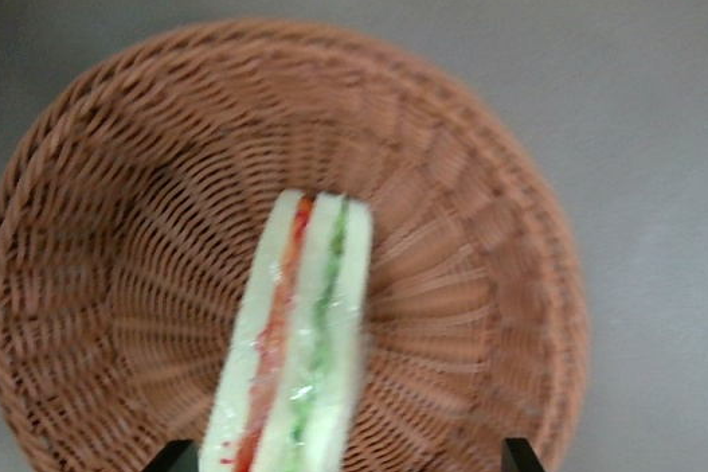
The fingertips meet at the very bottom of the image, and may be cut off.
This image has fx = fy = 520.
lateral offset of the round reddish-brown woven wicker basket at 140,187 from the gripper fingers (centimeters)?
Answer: 13.1 centimeters to the left
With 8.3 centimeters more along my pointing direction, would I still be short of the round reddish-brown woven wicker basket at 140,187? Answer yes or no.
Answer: Yes
